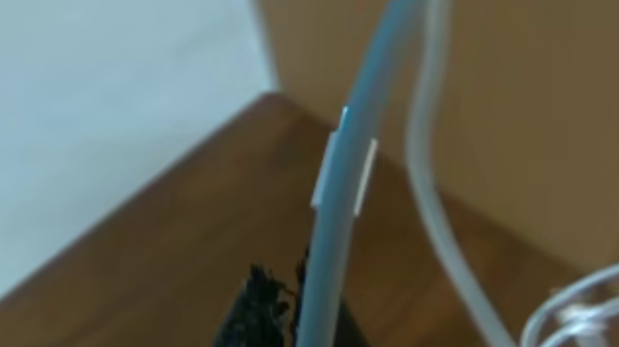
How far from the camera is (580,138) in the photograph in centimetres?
48.3

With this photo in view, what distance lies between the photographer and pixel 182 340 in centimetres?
58.7

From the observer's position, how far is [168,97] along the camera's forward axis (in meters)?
0.674

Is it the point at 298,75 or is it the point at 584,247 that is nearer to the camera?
the point at 584,247

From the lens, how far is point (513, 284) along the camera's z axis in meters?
0.580

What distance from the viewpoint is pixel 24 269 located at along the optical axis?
0.646 metres

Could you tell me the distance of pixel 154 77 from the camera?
646 millimetres

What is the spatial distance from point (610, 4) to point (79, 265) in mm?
533

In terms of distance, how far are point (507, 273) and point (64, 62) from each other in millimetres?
439

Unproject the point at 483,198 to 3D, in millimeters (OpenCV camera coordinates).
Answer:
(162, 21, 615)

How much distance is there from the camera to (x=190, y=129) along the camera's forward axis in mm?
721

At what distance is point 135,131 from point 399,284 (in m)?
0.308

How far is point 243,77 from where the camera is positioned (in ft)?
2.436

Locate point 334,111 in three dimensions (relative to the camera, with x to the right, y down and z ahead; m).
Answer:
(0.026, -0.070, 0.710)

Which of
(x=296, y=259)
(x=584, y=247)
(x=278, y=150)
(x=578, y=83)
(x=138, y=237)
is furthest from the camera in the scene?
(x=278, y=150)

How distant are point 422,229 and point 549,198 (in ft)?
0.405

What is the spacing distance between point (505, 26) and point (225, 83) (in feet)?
1.171

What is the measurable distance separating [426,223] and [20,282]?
412mm

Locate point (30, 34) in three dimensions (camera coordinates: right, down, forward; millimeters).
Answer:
(-240, -119, 526)

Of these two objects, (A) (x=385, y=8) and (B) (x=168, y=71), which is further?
(B) (x=168, y=71)

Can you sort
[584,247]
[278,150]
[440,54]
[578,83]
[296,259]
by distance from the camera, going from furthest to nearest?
[278,150] > [296,259] > [584,247] > [440,54] > [578,83]

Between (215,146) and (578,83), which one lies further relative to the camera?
(215,146)

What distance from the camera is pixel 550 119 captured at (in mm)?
489
